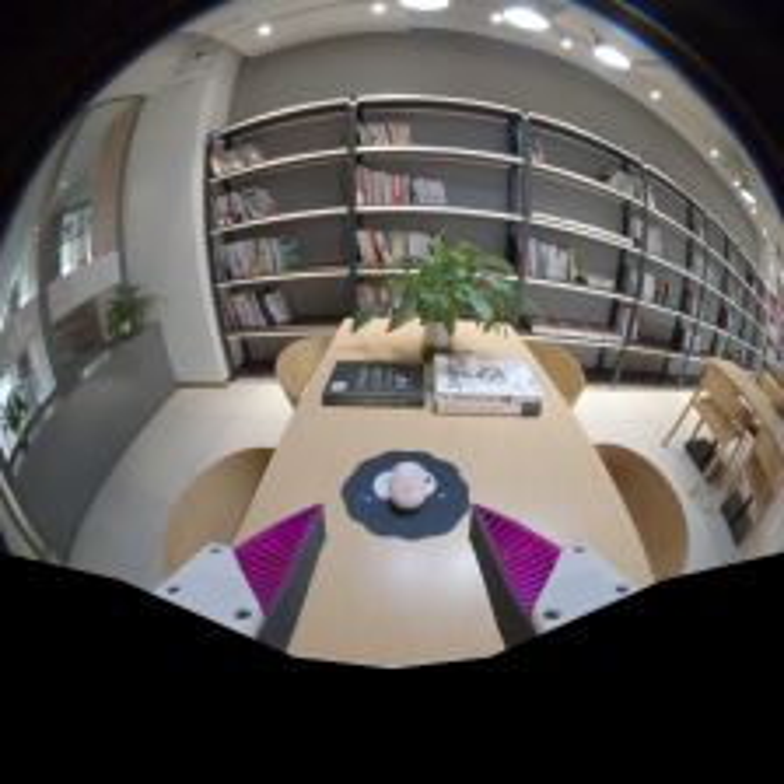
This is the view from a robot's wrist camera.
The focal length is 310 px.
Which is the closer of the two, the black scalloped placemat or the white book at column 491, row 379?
The black scalloped placemat
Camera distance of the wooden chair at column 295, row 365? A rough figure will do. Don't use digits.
One thousand seventy-four millimetres
